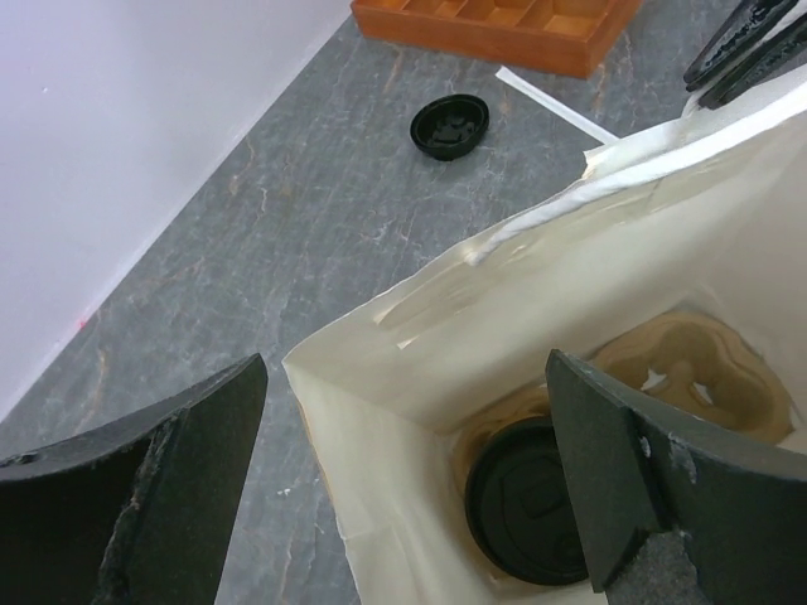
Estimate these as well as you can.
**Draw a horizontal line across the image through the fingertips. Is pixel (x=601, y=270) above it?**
Yes

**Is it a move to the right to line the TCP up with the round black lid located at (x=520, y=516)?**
Yes

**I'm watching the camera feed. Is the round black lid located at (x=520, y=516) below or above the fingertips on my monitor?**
Below

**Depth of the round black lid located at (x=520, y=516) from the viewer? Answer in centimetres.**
25.9 centimeters

